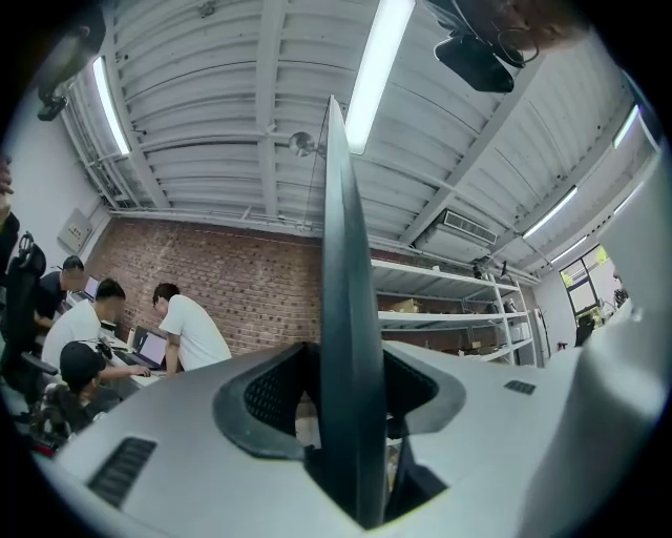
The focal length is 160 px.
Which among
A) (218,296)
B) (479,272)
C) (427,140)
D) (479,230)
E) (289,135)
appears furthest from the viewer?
(479,230)

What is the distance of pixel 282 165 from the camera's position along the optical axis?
1.55 meters

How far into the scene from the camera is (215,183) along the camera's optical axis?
5.514 feet

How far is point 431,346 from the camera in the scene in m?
1.68

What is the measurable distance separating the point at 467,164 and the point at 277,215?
2385mm

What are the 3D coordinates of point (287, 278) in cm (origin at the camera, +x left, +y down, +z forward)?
(56.4, 13.2, 173.2)

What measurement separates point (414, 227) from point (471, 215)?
0.99 metres

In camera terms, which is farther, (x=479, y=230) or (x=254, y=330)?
(x=479, y=230)

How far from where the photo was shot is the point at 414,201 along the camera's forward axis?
1869 millimetres

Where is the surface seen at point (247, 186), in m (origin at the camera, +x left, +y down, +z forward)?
(1.175, -1.058, 1.775)

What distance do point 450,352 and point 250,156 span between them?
3038 millimetres

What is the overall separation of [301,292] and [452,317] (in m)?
1.50

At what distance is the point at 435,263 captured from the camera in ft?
7.79

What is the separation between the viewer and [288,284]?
1.71 m

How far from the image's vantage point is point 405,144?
1.27 meters

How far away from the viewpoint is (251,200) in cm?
196.7

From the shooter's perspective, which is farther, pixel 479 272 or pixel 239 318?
pixel 479 272

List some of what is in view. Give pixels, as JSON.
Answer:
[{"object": "screen", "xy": [150, 349]}]
